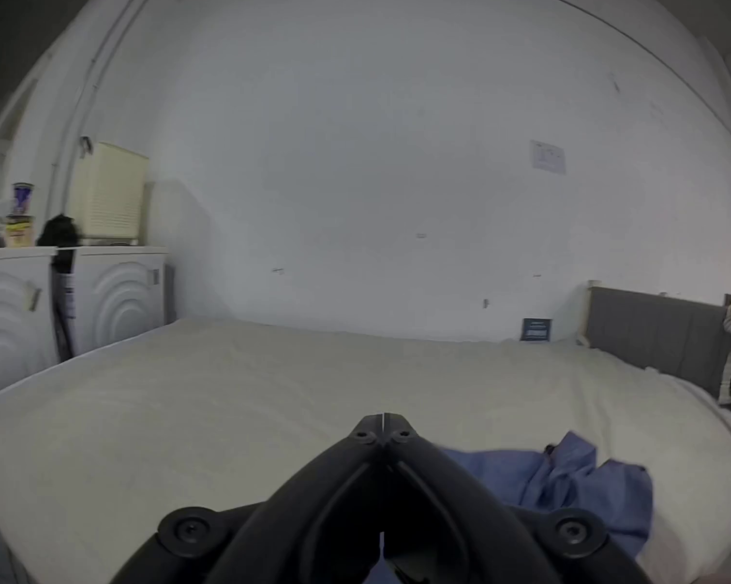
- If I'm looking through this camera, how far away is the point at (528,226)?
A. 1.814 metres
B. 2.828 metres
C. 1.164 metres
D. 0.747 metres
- C.
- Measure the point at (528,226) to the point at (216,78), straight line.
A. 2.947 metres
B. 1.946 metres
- B.
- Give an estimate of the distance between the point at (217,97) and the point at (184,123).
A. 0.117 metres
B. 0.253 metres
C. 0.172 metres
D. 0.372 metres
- B.
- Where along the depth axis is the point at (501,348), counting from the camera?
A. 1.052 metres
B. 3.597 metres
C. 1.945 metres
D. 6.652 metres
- A.
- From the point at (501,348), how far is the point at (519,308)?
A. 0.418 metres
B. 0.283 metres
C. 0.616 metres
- B.
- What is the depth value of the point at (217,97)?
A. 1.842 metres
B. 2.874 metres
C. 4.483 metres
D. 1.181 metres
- D.
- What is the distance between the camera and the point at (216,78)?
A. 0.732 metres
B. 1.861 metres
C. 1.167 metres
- C.
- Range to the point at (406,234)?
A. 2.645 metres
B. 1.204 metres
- B.
